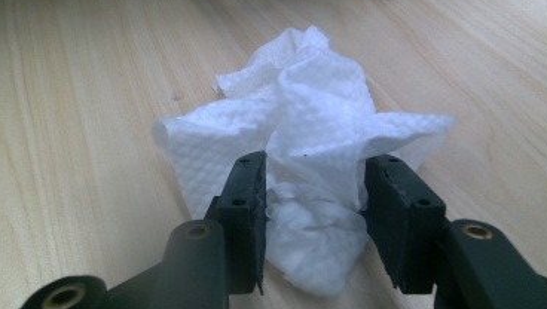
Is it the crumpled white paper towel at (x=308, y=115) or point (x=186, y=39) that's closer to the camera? The crumpled white paper towel at (x=308, y=115) is the nearer one.
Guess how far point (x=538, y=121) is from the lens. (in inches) I'd estimate 4.9 inches.
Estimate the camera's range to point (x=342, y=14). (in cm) Looks like 17.4 centimeters.
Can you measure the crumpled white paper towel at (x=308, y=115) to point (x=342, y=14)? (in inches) That's roughly 4.2 inches.
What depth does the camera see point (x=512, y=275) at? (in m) That's 0.050 meters.
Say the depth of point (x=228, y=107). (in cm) Depth: 10.0 centimeters.
